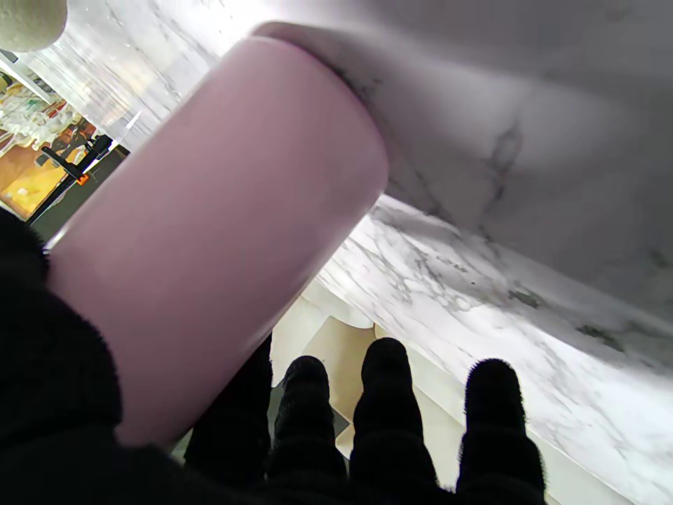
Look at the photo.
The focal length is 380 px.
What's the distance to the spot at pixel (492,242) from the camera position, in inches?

4.9 inches from the camera.

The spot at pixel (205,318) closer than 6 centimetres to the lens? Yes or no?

no

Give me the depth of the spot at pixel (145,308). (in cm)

Roughly 8.2 centimetres.

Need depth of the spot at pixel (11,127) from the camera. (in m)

That's 1.556 metres.

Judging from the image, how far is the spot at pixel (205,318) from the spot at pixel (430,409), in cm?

They're about 51.6 centimetres apart.

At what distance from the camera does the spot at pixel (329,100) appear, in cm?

Somewhere near 10.1 centimetres.

